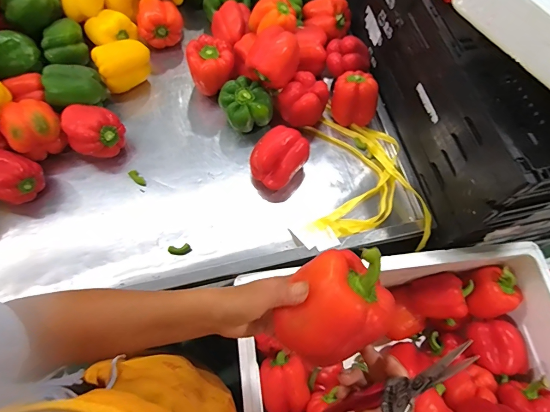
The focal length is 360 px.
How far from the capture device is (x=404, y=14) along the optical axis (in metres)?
0.60

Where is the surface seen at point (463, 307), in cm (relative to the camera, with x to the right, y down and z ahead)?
(33.0, 17.8, 63.1)

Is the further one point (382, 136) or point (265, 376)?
point (382, 136)

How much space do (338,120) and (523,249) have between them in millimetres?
397

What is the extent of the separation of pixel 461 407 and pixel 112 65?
2.838 ft

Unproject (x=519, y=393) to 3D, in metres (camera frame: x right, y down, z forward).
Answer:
(0.404, 0.310, 0.595)

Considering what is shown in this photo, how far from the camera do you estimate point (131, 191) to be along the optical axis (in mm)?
649

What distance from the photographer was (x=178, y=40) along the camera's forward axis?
0.79 metres

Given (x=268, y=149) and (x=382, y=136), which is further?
(x=382, y=136)

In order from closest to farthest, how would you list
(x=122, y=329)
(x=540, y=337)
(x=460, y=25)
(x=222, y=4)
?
(x=122, y=329)
(x=460, y=25)
(x=540, y=337)
(x=222, y=4)

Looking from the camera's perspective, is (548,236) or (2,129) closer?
(2,129)

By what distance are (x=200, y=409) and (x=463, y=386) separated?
45.4cm

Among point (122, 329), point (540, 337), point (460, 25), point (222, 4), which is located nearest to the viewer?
point (122, 329)

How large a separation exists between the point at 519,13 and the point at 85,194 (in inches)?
27.18

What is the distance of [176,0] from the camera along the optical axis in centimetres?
76.7

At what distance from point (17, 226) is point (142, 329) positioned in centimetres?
42.1

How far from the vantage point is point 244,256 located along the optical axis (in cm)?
60.3

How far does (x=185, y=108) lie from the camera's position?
731 millimetres

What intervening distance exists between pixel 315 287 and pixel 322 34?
0.56 metres

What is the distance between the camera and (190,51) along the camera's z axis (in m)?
0.67

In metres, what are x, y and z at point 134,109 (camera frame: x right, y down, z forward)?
(-0.288, -0.199, 0.735)

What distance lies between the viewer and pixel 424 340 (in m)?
0.76

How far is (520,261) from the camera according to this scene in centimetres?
63.9
